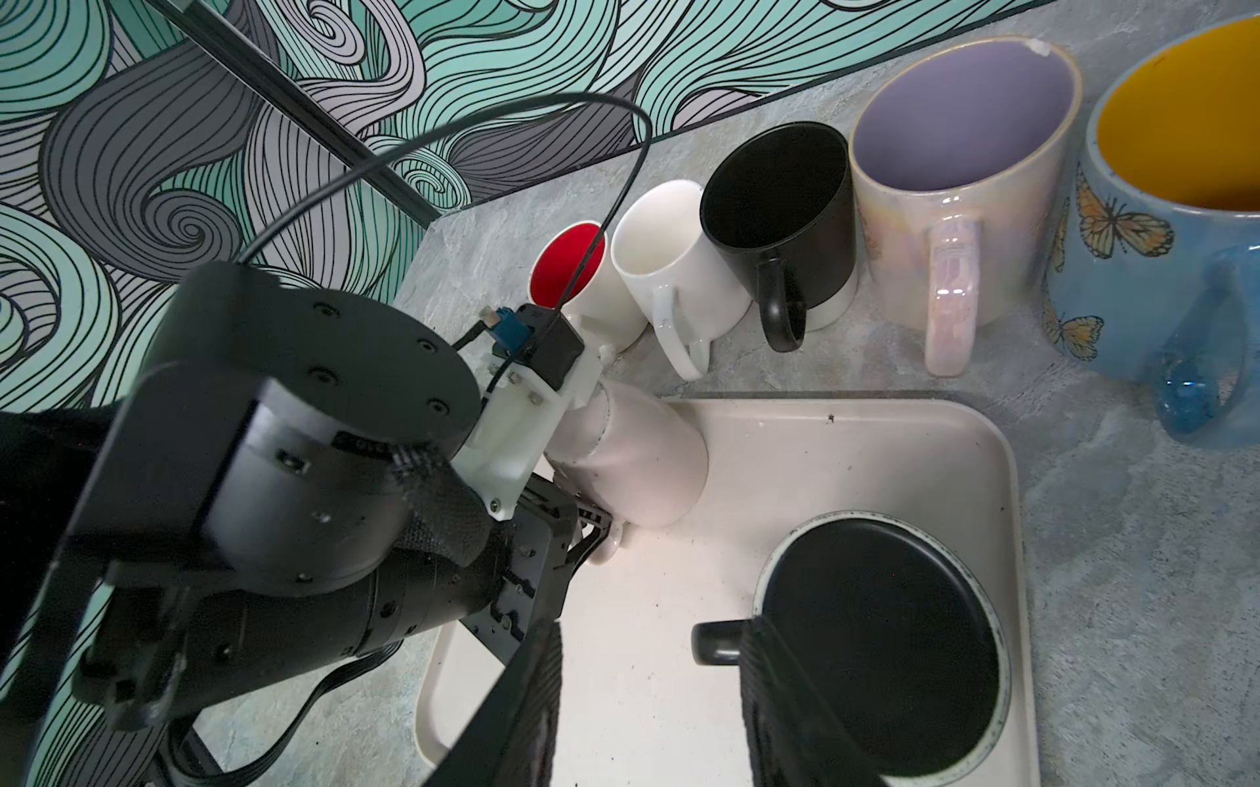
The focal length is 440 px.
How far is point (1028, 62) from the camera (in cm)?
19.5
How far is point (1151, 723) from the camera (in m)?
0.175
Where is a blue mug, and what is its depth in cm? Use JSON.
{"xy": [1152, 271], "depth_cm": 16.1}
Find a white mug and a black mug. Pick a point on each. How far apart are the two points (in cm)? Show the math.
White mug: pixel (689, 293), depth ≈ 30.6 cm
Black mug: pixel (776, 203), depth ≈ 30.2 cm
Difference in the image plane ≈ 8.2 cm
Depth difference = 30.6 − 30.2 = 0.4 cm
Total distance = √(difference in the image plane² + depth difference²) = √(8.2² + 0.4²) = 8.2 cm
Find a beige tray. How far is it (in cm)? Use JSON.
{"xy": [916, 460], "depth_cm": 25.0}
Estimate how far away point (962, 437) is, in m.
0.242
